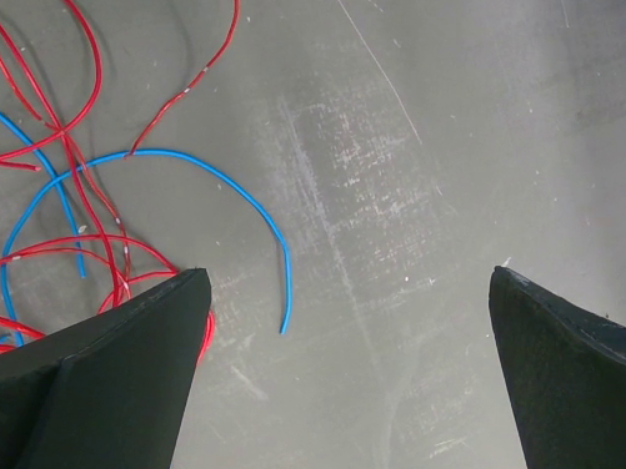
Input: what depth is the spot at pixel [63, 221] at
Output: That's 221 mm.
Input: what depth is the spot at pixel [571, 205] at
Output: That's 307 mm.
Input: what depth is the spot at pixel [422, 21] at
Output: That's 254 mm.
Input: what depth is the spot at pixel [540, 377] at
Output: That's 107 mm.
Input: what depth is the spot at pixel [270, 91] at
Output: That's 237 mm.
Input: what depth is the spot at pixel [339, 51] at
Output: That's 244 mm.
